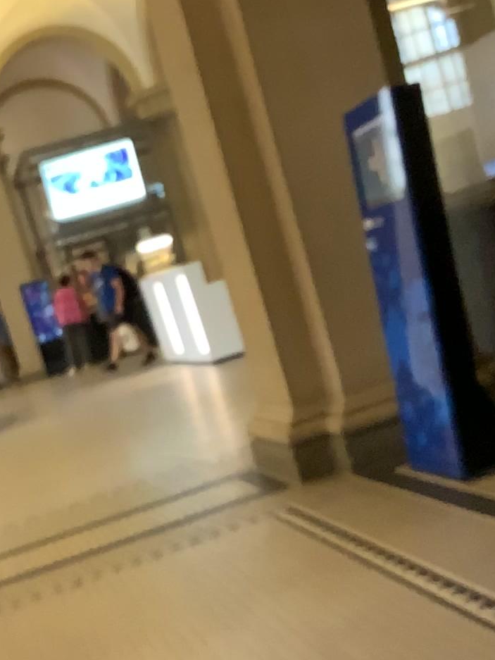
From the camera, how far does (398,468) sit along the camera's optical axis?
4.54 metres

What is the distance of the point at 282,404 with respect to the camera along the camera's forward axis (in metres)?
4.98

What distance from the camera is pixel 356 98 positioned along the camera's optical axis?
4.55m

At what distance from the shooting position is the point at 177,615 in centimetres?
343

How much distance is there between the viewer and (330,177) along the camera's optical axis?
4.70 m

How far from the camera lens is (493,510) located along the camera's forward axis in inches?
142

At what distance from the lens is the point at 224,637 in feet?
10.2

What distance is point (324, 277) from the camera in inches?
187

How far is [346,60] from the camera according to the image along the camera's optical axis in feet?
15.1

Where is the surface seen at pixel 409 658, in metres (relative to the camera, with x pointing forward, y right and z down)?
(2.59, 0.38, 0.76)
